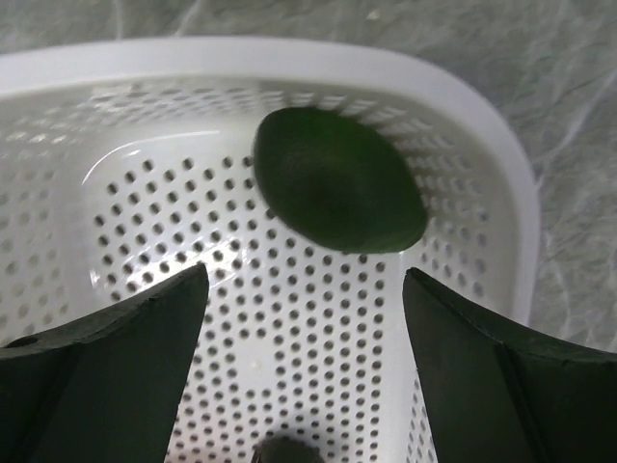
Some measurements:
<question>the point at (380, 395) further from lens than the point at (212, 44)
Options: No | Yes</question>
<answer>Yes</answer>
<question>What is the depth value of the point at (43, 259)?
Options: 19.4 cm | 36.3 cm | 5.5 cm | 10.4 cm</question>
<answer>19.4 cm</answer>
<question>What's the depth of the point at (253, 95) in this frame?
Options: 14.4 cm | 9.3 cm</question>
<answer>14.4 cm</answer>
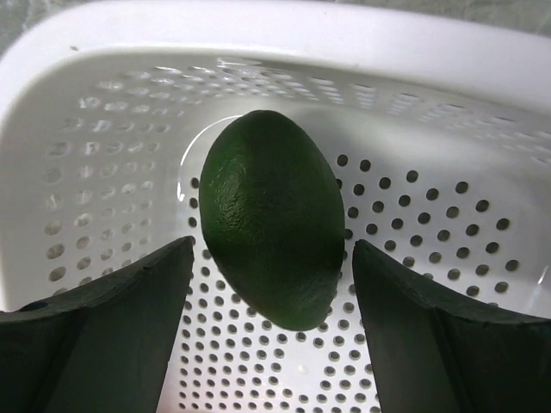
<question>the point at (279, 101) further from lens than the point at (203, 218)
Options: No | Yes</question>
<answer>Yes</answer>
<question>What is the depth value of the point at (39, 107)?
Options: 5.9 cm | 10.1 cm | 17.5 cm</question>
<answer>10.1 cm</answer>
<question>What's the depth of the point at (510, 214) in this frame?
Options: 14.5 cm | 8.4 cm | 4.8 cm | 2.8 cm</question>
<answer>14.5 cm</answer>
